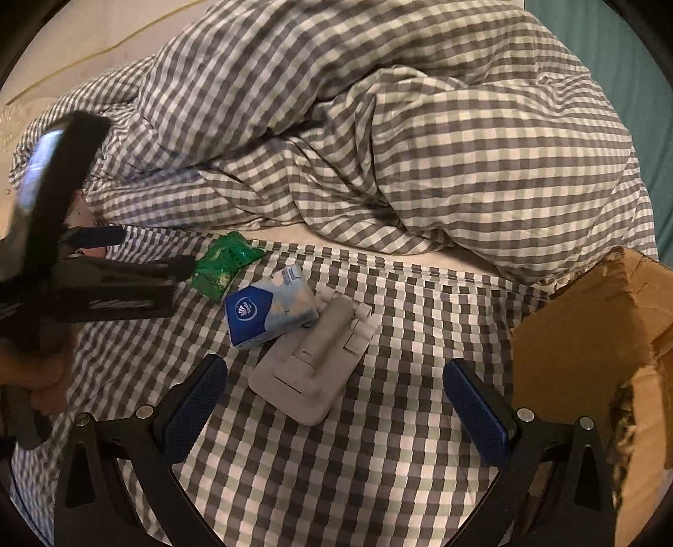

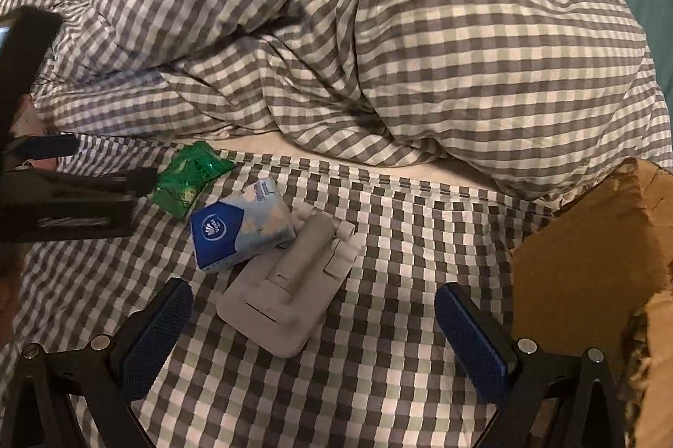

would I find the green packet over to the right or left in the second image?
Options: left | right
left
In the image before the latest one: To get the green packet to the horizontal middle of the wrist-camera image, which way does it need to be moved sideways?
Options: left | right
right
